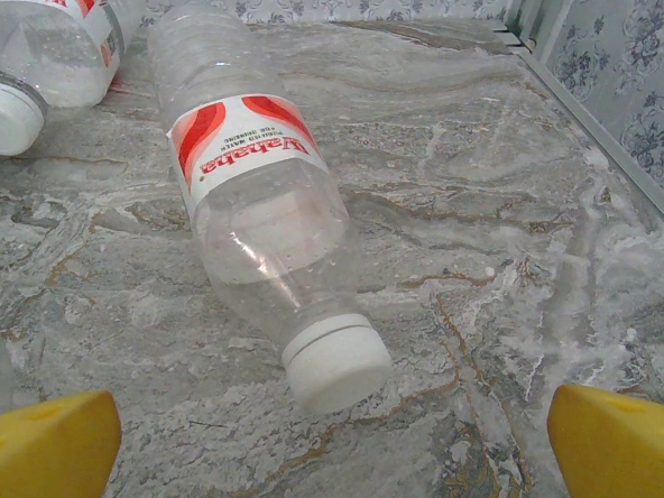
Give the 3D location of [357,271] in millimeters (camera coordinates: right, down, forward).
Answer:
(12, 11, 204)

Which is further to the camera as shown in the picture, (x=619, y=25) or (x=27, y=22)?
(x=619, y=25)

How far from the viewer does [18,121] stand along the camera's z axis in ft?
0.679

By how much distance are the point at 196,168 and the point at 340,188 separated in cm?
9.7

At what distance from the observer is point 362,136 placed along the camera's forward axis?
27.1 centimetres

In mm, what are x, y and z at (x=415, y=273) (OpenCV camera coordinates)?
(39, 11, 205)

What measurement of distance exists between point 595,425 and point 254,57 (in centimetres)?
19.2

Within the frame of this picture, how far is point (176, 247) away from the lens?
0.208m

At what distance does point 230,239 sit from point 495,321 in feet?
0.389

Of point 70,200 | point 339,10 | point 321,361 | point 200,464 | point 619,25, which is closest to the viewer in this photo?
point 321,361

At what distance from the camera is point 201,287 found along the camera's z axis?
0.194 m

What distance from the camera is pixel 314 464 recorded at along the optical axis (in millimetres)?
150

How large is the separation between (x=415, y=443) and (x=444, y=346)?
42 mm

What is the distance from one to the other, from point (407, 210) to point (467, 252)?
3.8 centimetres

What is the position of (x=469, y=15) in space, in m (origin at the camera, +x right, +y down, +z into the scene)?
(0.137, -0.234, 0.432)

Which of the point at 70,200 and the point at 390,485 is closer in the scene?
the point at 390,485

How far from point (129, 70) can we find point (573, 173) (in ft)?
1.000

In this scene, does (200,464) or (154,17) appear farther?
(154,17)

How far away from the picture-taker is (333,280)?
0.483 feet

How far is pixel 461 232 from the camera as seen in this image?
8.76 inches

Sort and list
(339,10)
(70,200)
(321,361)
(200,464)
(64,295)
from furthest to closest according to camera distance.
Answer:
(339,10) → (70,200) → (64,295) → (200,464) → (321,361)

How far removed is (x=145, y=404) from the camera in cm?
16.0

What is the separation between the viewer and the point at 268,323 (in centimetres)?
14.6
